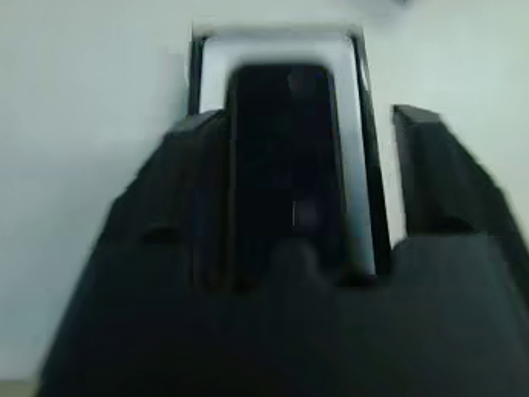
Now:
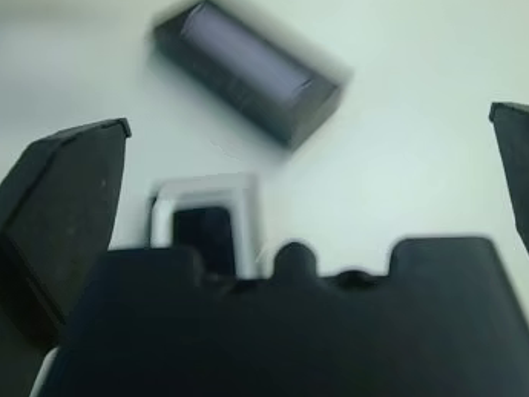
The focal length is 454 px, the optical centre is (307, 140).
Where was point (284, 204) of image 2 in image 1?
[396, 79]
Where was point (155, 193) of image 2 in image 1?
[191, 50]
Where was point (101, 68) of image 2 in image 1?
out of view
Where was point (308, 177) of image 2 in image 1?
[436, 36]
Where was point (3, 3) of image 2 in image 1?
out of view
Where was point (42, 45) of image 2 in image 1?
out of view
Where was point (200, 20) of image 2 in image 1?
out of view
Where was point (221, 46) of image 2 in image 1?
out of view
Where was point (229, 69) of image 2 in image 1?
out of view
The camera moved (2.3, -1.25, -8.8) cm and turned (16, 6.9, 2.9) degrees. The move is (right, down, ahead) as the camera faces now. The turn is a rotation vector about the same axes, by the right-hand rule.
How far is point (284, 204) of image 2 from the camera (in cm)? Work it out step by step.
Match in image 1: (396, 79)
Lens distortion: small
Without the rotation = (396, 79) rotated by (-16, -6.9, -2.9) degrees = (340, 204)
Disparity in x = 340 - 284 = 56 px
Pixels from centre = 340 - 307 = 33 px
Depth = (focal length * move right - pixels from centre * move ahead) / disparity = (454 * 2.3 - 33 * (-8.8)) / 56 = (1044.2 - (-290.4)) / 56 = 1334.6 / 56 = 23.8 cm
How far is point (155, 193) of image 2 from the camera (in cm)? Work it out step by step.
Match in image 1: (191, 50)
Lens distortion: small
Without the rotation = (191, 50) rotated by (-16, -6.9, -2.9) degrees = (131, 185)
Disparity in x = 131 - 155 = -24 px
Pixels from centre = 131 - 307 = -176 px
Depth = (focal length * move right - pixels from centre * move ahead) / disparity = (454 * 2.3 - (-176) * (-8.8)) / (-24) = (1044.2 - 1548.8) / (-24) = -504.6 / (-24) = 21.0 cm
